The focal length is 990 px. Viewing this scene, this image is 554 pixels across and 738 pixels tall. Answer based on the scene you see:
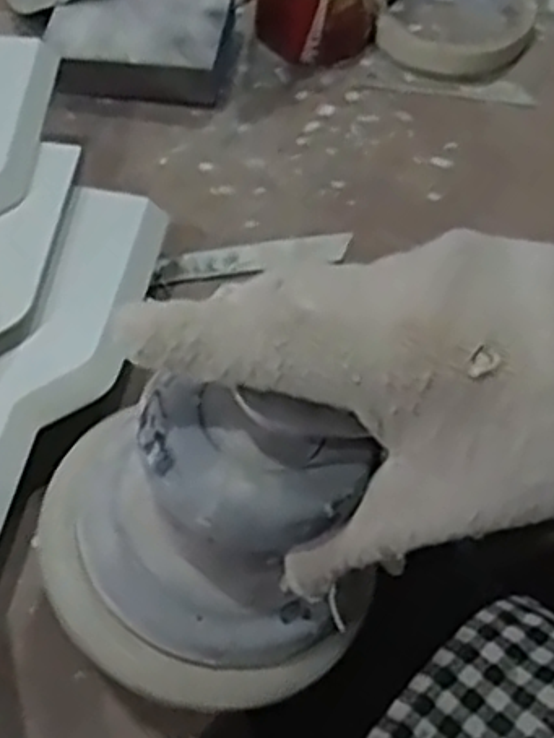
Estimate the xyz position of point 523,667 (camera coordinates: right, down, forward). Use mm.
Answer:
(109, 132, 456)

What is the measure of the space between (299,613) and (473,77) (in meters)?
0.375

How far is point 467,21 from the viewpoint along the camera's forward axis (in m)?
0.611

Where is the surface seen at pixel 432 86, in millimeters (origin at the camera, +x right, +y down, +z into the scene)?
(88, -161, 571)

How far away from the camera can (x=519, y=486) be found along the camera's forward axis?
282 millimetres

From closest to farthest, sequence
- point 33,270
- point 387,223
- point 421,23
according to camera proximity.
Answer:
point 33,270 → point 387,223 → point 421,23

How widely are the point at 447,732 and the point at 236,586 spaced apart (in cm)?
17.7

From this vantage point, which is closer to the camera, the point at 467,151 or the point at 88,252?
the point at 88,252

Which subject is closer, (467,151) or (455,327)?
(455,327)

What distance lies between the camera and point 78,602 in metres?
0.322

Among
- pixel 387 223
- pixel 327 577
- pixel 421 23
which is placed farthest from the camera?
pixel 421 23

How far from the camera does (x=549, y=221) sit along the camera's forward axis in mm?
515

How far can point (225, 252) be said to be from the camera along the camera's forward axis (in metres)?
0.485

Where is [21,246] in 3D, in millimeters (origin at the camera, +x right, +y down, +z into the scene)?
(-111, -53, 423)

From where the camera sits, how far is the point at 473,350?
10.67 inches

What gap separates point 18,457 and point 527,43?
405 millimetres

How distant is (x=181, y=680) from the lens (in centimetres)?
31.9

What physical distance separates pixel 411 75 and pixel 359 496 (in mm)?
350

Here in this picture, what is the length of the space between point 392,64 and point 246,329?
1.199 feet

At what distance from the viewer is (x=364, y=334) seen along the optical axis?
27.0cm

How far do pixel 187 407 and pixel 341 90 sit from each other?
1.067 ft

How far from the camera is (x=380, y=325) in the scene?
27.2cm

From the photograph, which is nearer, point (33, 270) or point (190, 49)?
point (33, 270)
